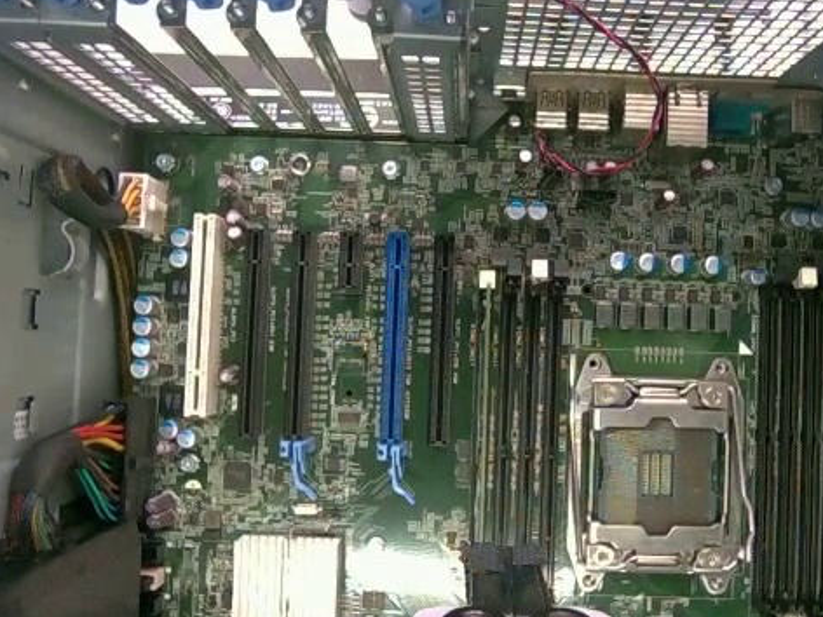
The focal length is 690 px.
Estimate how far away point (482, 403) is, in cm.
30.2
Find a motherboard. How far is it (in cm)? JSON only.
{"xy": [414, 354], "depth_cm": 30.4}
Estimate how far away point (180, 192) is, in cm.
30.5
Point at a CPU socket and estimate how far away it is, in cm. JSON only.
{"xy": [658, 501], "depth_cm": 29.9}
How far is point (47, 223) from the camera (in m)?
0.251
